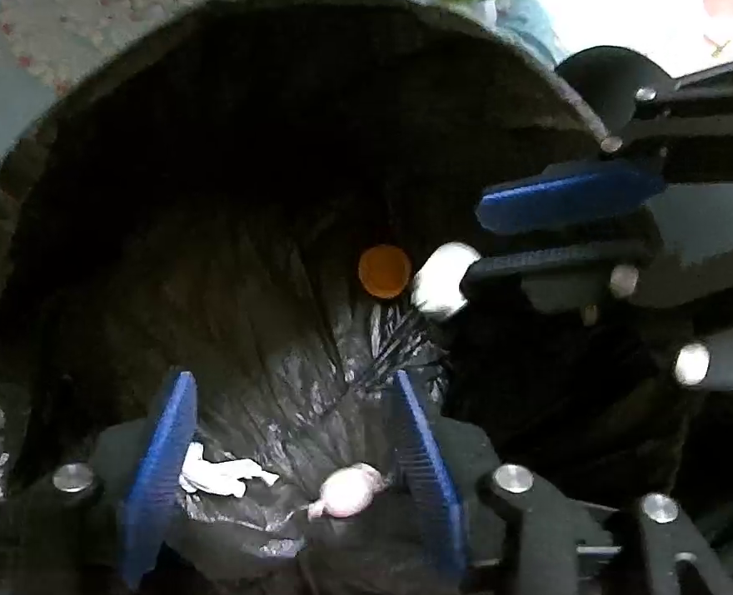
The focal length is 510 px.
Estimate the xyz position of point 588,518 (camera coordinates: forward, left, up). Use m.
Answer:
(0.076, -0.039, -0.038)

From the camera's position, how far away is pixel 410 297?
0.30m

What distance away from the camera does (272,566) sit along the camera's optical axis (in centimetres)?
22.1

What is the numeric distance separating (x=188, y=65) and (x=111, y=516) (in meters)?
0.12

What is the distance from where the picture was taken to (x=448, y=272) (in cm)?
15.2

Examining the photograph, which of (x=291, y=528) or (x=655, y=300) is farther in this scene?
(x=291, y=528)

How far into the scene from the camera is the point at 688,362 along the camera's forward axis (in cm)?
8.8

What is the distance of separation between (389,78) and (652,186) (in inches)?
4.00

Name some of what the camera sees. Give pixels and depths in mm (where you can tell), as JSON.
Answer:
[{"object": "pink toy", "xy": [348, 491], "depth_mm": 265}, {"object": "orange disc", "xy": [381, 270], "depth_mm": 296}, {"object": "cap", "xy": [438, 279], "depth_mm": 152}, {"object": "black trash bag", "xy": [246, 151]}, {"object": "crumpled white scrap", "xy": [221, 473], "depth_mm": 243}]

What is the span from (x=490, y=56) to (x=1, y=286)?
166 millimetres

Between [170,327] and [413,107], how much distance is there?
148 millimetres

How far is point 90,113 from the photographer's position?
0.353ft

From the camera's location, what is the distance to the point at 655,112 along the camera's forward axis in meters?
0.14

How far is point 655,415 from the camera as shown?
0.17 metres

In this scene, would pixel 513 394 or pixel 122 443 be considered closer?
pixel 122 443

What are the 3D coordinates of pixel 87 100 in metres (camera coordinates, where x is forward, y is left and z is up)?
(0.105, 0.067, 0.048)

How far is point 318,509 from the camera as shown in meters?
0.26
